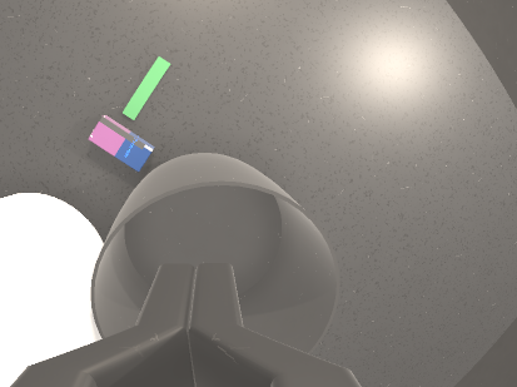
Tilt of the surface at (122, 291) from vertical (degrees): 2
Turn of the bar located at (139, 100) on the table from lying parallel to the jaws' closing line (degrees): 54
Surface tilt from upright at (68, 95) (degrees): 90
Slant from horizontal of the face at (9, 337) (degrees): 85
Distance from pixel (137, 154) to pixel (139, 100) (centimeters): 6
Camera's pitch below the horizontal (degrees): 71
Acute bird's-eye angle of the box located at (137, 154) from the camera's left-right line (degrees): 36
